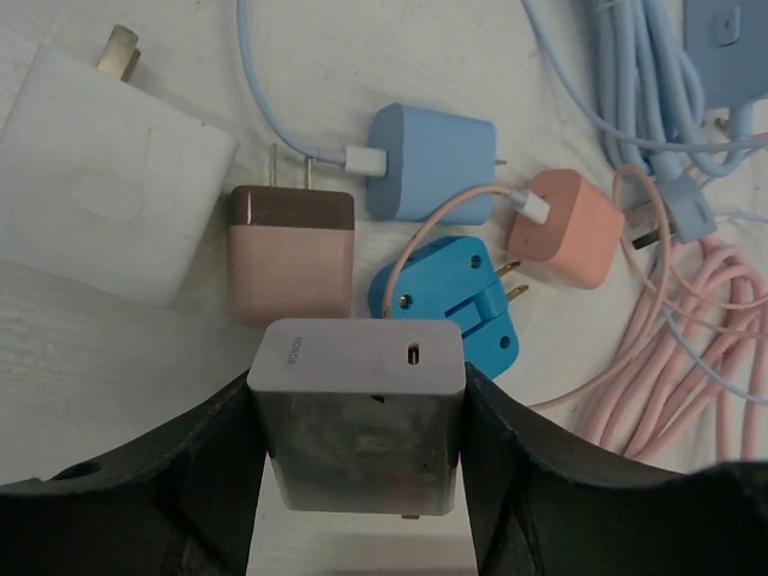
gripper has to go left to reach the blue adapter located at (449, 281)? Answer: no
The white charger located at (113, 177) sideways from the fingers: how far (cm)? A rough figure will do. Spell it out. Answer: seven centimetres to the left
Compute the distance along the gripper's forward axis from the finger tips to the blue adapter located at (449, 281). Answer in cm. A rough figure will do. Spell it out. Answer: five centimetres
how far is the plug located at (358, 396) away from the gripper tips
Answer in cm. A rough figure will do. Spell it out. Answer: four centimetres
